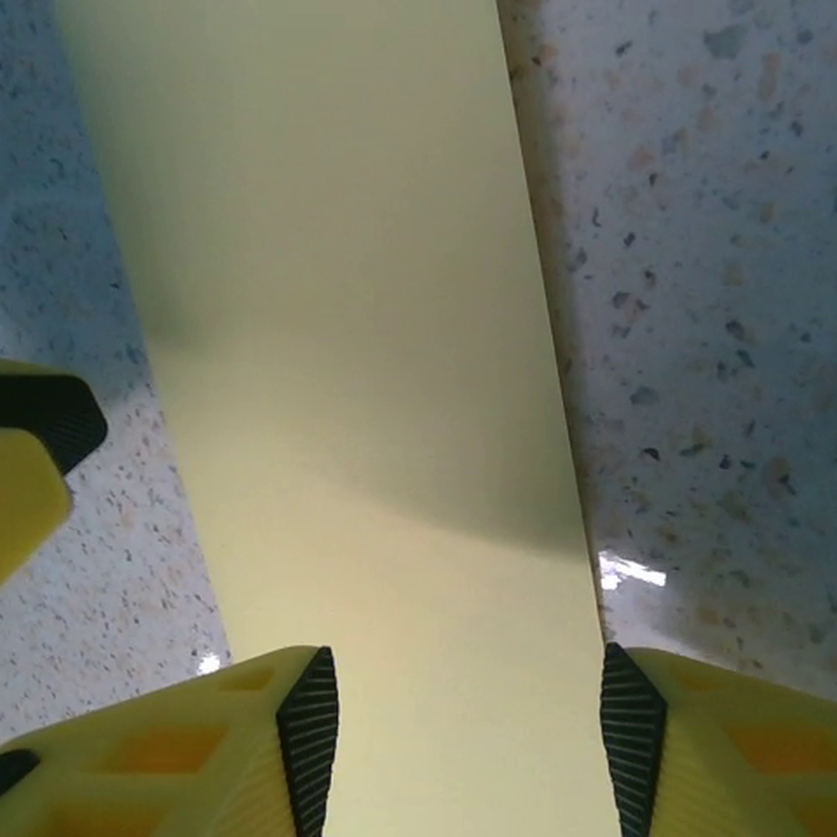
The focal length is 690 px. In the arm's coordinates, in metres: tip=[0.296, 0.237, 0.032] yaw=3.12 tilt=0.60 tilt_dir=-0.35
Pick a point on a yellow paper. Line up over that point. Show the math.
Yellow paper: pixel (311, 170)
Where the gripper would land: (544, 604)
Gap right in the image ≈ -0.044 m
Gap up in the image ≈ 0.069 m
Image right, in the arm's axes = (cos(yaw), sin(yaw)) = (cos(3.12), sin(3.12)) = (-1.000, 0.022)
Image up, in the arm's axes = (-sin(yaw), cos(yaw)) = (-0.022, -1.000)
Move = gap right * image right + gap up * image up = -0.044 * (-1.000, 0.022) + 0.069 * (-0.022, -1.000) = (0.042, -0.070) m
Goal = tip + move = (0.296, 0.237) + (0.042, -0.070) = (0.338, 0.167) m
Distance to move = sqrt(0.042^2 + (-0.070)^2) = 0.082 m
Lined up already (within 0.02 m)? 0.082 >= 0.02, so no
